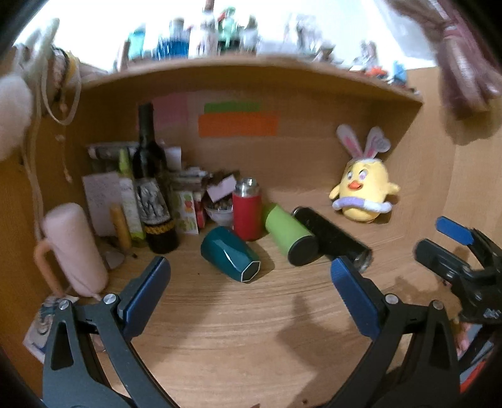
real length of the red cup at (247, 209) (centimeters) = 14
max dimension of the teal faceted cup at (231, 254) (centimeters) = 11
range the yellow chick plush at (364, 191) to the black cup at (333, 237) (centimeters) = 20
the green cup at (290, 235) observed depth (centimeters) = 34
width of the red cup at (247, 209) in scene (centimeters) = 6
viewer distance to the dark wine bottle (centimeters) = 31
